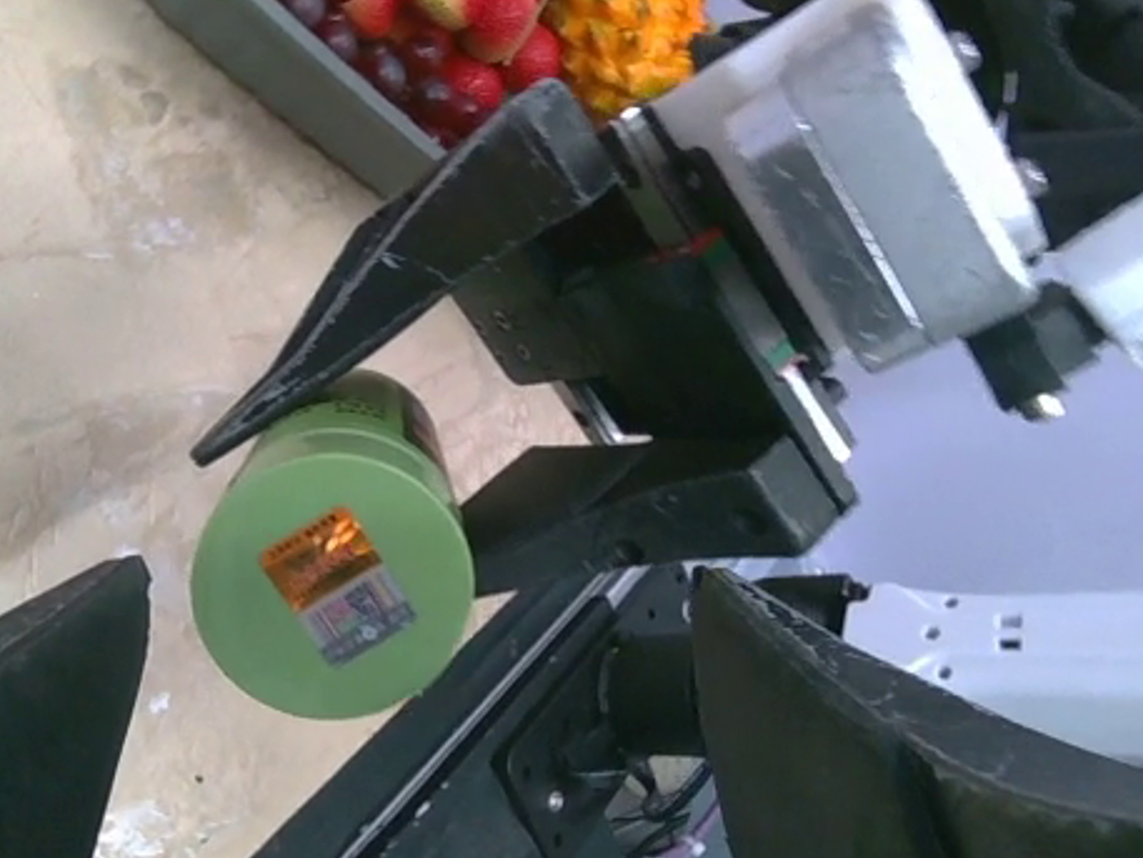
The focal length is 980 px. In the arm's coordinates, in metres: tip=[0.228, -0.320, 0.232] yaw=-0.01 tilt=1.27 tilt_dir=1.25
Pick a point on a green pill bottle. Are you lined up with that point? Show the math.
Green pill bottle: pixel (333, 569)
Going straight down, the gripper lands at: (273, 606)
Error right in the image ≈ 0.005 m
Error up in the image ≈ 0.006 m
Image right, in the arm's axes = (cos(yaw), sin(yaw)) = (cos(-0.01), sin(-0.01)) = (1.000, -0.010)
Image up, in the arm's axes = (-sin(yaw), cos(yaw)) = (0.010, 1.000)
Move = error right × image right + error up × image up = 0.005 × (1.000, -0.010) + 0.006 × (0.010, 1.000) = (0.005, 0.006) m
New position = tip + move = (0.228, -0.320) + (0.005, 0.006) = (0.233, -0.314) m
Length of the move = √(0.005² + 0.006²) = 0.008 m
Lined up (within 0.02 m)? 0.008 < 0.02, so yes
